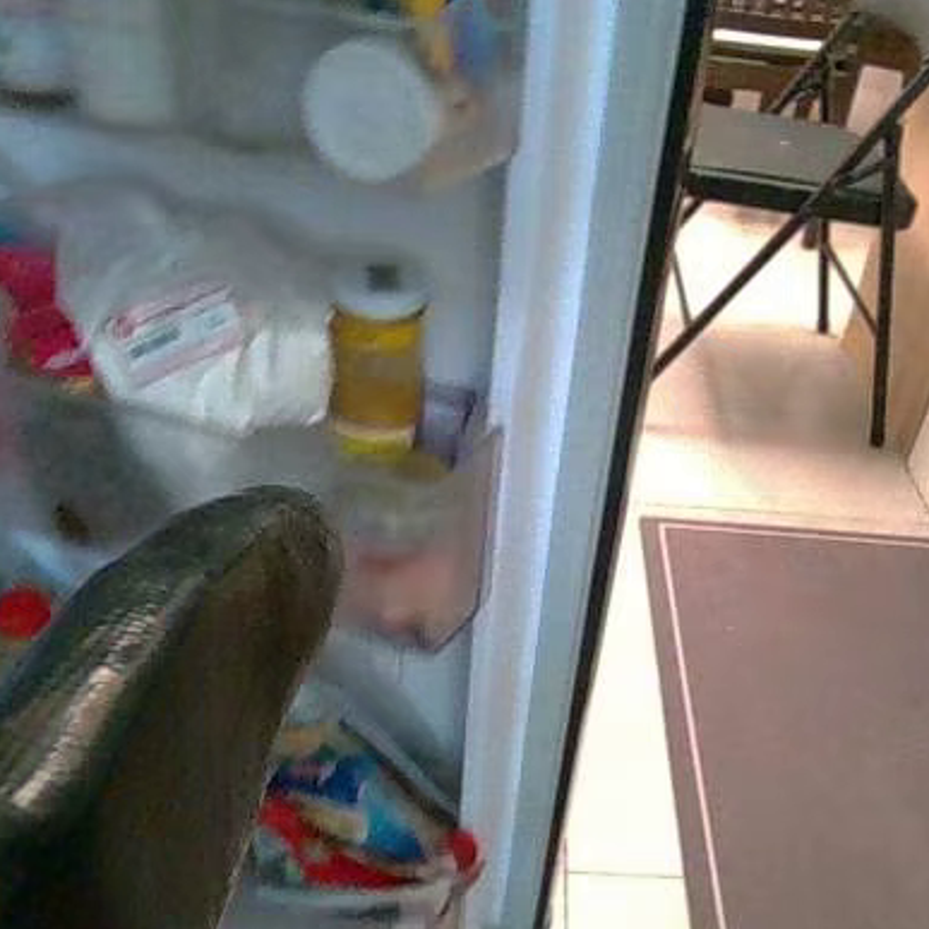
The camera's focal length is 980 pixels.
The physical length of the yellow-lidded jar comes to roughly 8.4 centimetres.
Edge to edge, the yellow-lidded jar spans 3.7 centimetres.
Relative to the camera, the yellow-lidded jar sits at a depth of 40.9 centimetres.
